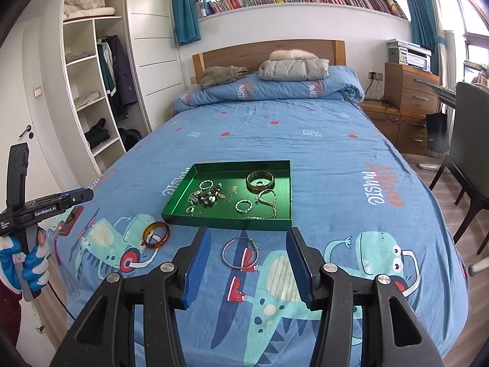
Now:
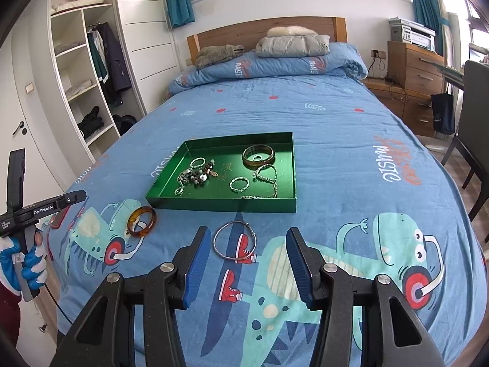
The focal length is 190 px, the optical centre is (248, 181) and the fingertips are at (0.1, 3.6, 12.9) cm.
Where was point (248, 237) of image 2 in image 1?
[251, 251]
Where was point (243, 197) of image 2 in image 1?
[247, 218]
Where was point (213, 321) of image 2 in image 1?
[222, 319]
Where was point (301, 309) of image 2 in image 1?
[294, 308]
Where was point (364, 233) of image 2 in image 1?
[348, 249]
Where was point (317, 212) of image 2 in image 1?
[309, 230]
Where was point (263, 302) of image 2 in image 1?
[263, 302]
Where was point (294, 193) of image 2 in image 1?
[290, 215]
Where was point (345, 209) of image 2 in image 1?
[333, 229]
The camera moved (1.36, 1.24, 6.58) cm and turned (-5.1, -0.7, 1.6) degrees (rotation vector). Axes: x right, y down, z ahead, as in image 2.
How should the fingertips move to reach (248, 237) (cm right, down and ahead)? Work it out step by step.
In image 1: (251, 251)
Lens distortion: small
Corrected for the turn = (251, 251) rotated by (5.1, 0.7, -1.6) degrees = (255, 232)
Parallax in x = 255 − 248 = 7 px, too small to triangulate
Estimated depth ≈ 29.1 cm
Right of the camera ≈ 0.0 cm
Down from the camera ≈ 8.9 cm
From the fingertips = (right, down, depth) − fingertips = (0.0, 8.9, 29.1) − (0.1, 3.6, 12.9) = (-0.1, 5.3, 16.2) cm
Is that point where the fingertips would close? no
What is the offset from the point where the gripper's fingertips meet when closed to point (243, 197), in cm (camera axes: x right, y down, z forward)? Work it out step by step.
In image 1: (247, 218)
Lens distortion: small
Corrected for the turn = (247, 218) rotated by (5.1, 0.7, -1.6) degrees = (250, 201)
Parallax in x = 250 − 243 = 7 px, too small to triangulate
Estimated depth ≈ 30.9 cm
Right of the camera = (x − centre x) × depth ÷ focal length = (243 − 248) × 30.9 ÷ 190 = -0.8 cm
Down from the camera = (y − centre y) × depth ÷ focal length = (197 − 181) × 30.9 ÷ 190 = 2.6 cm
From the fingertips = (right, down, depth) − fingertips = (-0.8, 2.6, 30.9) − (0.1, 3.6, 12.9) = (-0.9, -1.0, 18.0) cm
Is that point where the fingertips would close? no
